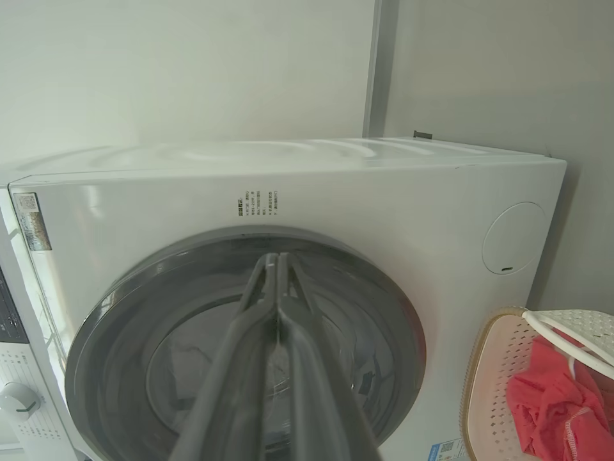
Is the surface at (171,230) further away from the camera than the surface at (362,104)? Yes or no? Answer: No.
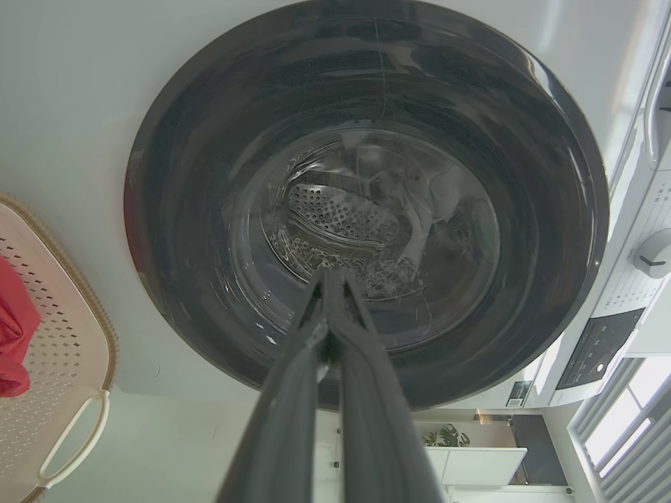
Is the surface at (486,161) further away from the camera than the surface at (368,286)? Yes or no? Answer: No.
